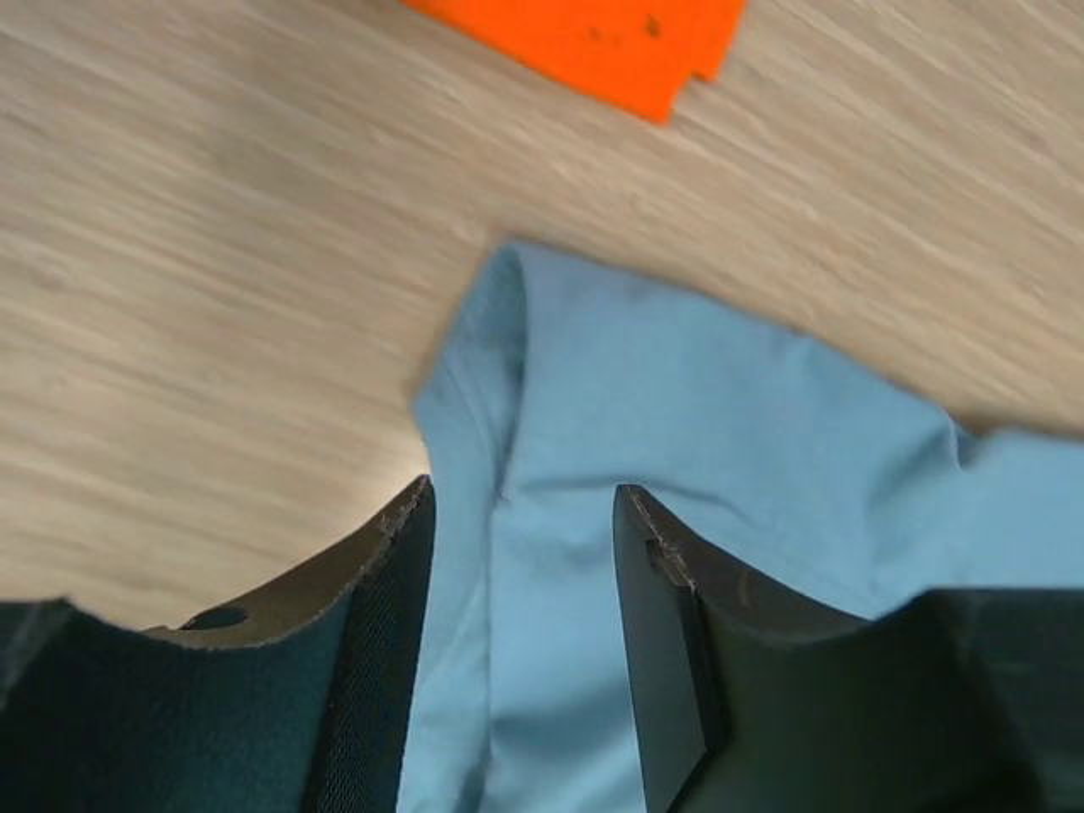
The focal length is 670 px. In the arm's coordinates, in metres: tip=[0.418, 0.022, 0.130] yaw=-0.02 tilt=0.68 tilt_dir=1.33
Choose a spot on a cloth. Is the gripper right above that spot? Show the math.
Cloth: at (585, 376)
Spot straight below the gripper: (481, 397)
Gap right in the image ≈ 0.040 m
Gap up in the image ≈ 0.008 m
Image right, in the arm's axes = (cos(yaw), sin(yaw)) = (cos(-0.02), sin(-0.02)) = (1.000, -0.020)
Image up, in the arm's axes = (-sin(yaw), cos(yaw)) = (0.020, 1.000)
Move = gap right × image right + gap up × image up = 0.040 × (1.000, -0.020) + 0.008 × (0.020, 1.000) = (0.040, 0.007) m
Goal = tip + move = (0.418, 0.022) + (0.040, 0.007) = (0.458, 0.029) m
Length of the move = √(0.040² + 0.007²) = 0.041 m
Lined up (within 0.02 m)? 0.041 ≥ 0.02, so no
